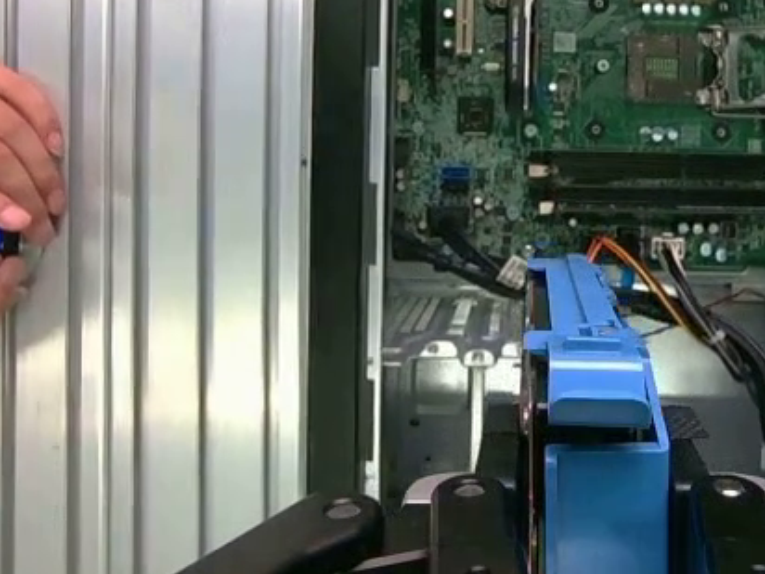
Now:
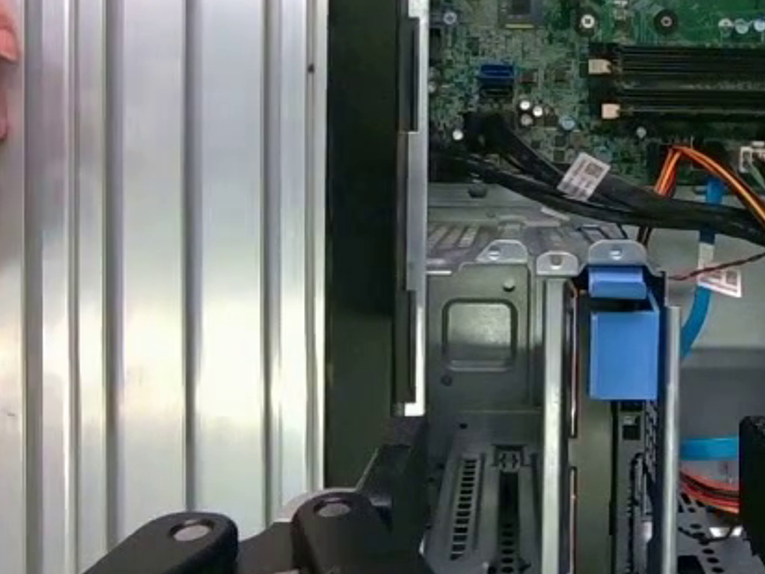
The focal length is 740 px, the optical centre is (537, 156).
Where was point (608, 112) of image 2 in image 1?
[544, 208]
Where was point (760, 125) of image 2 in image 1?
[672, 215]
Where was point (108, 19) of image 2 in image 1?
[137, 121]
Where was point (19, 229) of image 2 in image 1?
[63, 294]
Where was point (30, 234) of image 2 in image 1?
[72, 299]
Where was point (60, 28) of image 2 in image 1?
[97, 129]
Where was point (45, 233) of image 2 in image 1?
[84, 297]
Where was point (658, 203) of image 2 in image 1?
hidden
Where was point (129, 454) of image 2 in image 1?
[152, 480]
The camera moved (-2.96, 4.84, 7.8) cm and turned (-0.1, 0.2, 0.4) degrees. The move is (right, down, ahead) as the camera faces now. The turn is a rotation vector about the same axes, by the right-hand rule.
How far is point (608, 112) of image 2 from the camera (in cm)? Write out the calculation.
Match in image 1: (544, 208)
Lens distortion: small
Corrected for the turn = (544, 208) rotated by (0.1, -0.2, -0.4) degrees = (542, 207)
Shift in y = 207 - 112 = 95 px
Pixels from centre = 207 - 156 = 51 px
Depth = (focal length * move down - pixels from centre * move ahead) / shift = (740 * 4.84 - 51 * 7.8) / 95 = (3581.6 - 397.8) / 95 = 3183.8 / 95 = 33.5 cm
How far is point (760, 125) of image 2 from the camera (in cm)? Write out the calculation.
Match in image 1: (672, 215)
Lens distortion: small
Corrected for the turn = (672, 215) rotated by (0.1, -0.2, -0.4) degrees = (670, 213)
Shift in x = 670 - 760 = -90 px
Pixels from centre = 670 - 537 = 133 px
Depth = (focal length * move right - pixels from centre * move ahead) / shift = (740 * (-2.96) - 133 * 7.8) / (-90) = (-2190.4 - 1037.4) / (-90) = -3227.8 / (-90) = 35.9 cm
